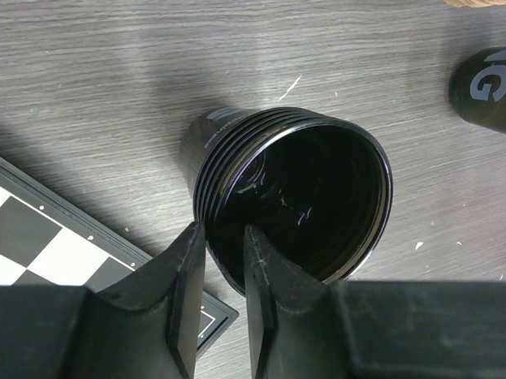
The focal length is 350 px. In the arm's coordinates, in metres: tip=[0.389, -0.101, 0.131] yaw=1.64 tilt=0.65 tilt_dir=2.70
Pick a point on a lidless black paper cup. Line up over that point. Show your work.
Lidless black paper cup: pixel (285, 167)
Going straight down, the gripper lands at: (220, 224)
Gap right in the picture ≈ 0.063 m
Gap up in the picture ≈ 0.006 m
Picture right, in the arm's axes = (cos(yaw), sin(yaw)) = (cos(1.64), sin(1.64)) = (-0.069, 0.998)
Picture up, in the arm's axes = (-sin(yaw), cos(yaw)) = (-0.998, -0.069)
Move = gap right * picture right + gap up * picture up = 0.063 * (-0.069, 0.998) + 0.006 * (-0.998, -0.069) = (-0.010, 0.062) m
Goal = tip + move = (0.389, -0.101) + (-0.010, 0.062) = (0.379, -0.039) m
Distance to move = sqrt((-0.010)^2 + 0.062^2) = 0.063 m
Lined up already (within 0.02 m)? 0.063 >= 0.02, so no
